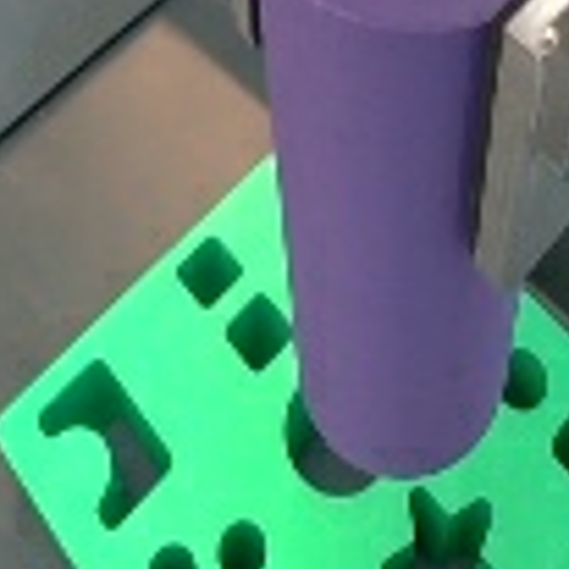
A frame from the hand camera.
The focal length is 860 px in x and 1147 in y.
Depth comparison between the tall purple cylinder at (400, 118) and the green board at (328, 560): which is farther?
The green board
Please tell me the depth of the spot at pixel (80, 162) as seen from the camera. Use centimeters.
55.3 cm
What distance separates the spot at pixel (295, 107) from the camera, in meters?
0.130 m
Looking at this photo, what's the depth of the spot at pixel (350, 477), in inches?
17.7 in
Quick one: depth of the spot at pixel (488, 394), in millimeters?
181 mm
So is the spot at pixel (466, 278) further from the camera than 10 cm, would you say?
Yes
